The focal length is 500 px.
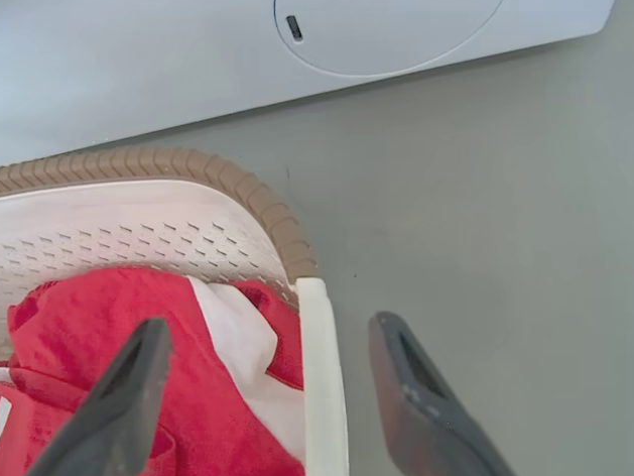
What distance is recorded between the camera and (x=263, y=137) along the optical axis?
1.117ft

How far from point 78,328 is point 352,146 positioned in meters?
0.197

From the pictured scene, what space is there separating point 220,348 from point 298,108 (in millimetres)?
183

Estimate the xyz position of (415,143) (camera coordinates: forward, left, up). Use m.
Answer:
(0.312, -0.059, 0.056)

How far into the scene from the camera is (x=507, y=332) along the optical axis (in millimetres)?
266

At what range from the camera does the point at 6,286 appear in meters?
0.262

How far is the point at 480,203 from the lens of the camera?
291 millimetres

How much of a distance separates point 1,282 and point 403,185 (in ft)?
0.791

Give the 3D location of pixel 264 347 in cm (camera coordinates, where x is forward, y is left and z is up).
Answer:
(22.9, 2.5, -5.2)

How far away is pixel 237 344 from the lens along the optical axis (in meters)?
0.226

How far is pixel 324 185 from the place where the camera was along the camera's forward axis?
1.048 ft

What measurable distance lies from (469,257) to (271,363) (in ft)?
0.416

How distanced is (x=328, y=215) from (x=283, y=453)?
148 mm

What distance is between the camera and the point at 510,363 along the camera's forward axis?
26.1 centimetres

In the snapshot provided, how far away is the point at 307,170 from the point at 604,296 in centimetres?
17.9

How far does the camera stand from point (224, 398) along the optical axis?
8.85 inches

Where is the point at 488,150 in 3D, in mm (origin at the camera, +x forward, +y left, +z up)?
(298, -97, 49)

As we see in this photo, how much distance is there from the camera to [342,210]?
1.023ft
